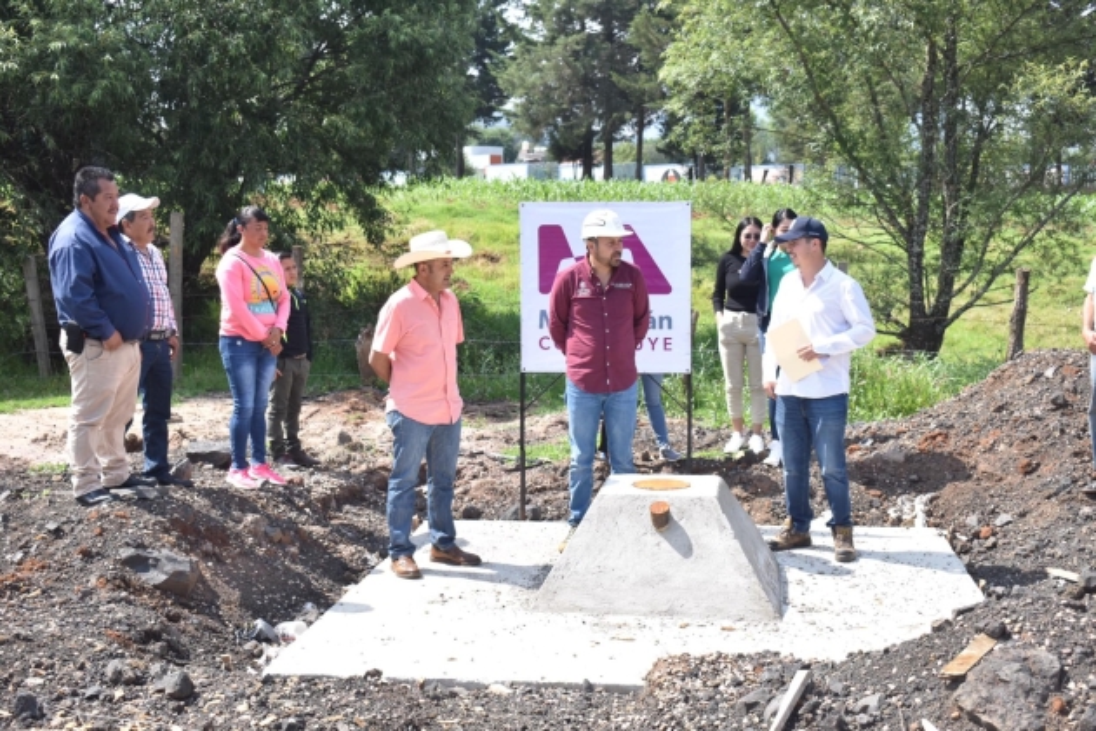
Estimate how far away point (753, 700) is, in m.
4.926
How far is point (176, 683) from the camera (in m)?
5.266
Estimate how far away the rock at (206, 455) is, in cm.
931.2
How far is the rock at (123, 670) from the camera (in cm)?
540.2
